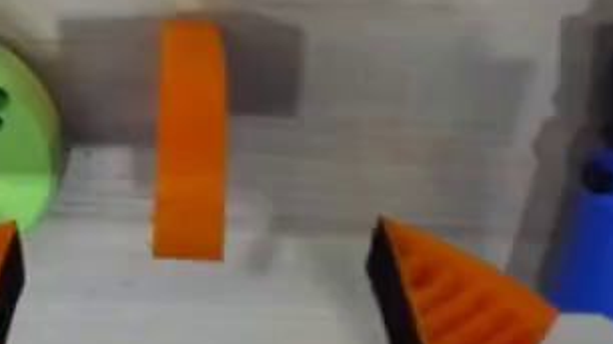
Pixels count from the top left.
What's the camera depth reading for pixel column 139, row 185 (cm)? 28
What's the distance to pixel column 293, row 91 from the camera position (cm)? 27
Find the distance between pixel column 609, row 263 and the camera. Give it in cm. 28
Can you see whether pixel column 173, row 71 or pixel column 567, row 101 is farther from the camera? pixel column 567, row 101
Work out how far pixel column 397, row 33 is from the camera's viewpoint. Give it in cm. 27
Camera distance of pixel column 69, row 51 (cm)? 25
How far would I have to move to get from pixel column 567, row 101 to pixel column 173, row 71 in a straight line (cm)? 15
